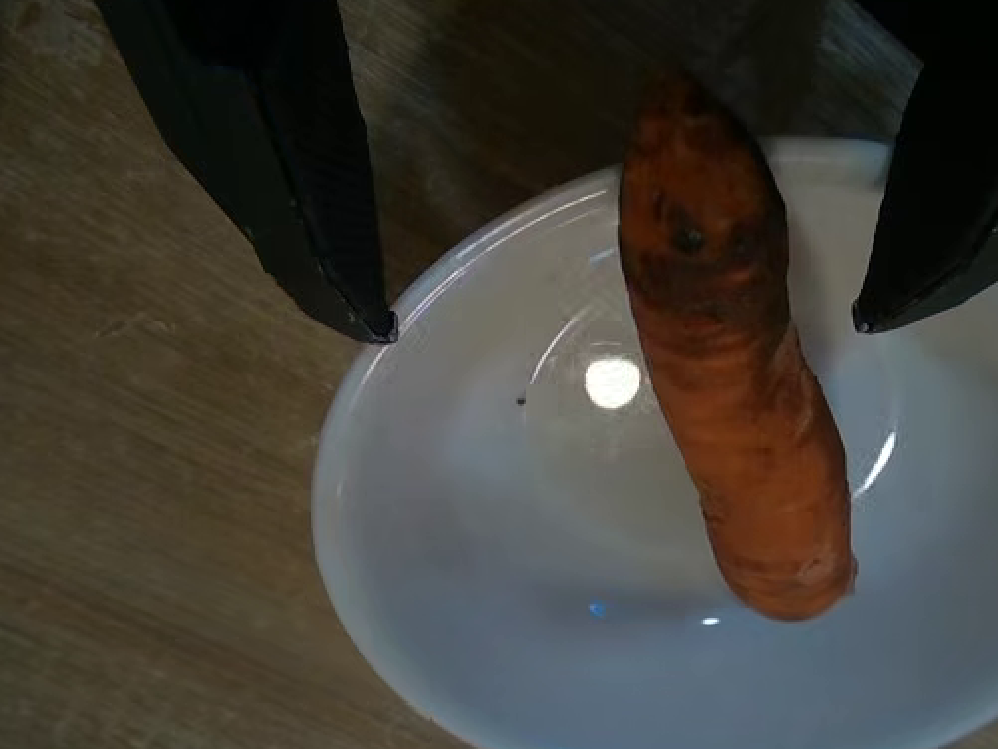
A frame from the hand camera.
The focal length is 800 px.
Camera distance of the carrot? Roughly 11.9 centimetres from the viewpoint.
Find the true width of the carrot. roughly 2.2 centimetres
